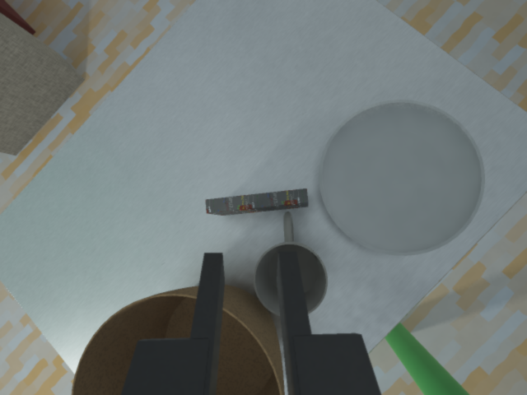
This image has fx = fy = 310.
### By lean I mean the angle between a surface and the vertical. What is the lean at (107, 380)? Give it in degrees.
6 deg

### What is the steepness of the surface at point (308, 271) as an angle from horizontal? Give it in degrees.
0 deg

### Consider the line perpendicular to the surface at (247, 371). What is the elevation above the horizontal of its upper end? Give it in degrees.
90 deg

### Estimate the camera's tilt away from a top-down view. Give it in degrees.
10 deg

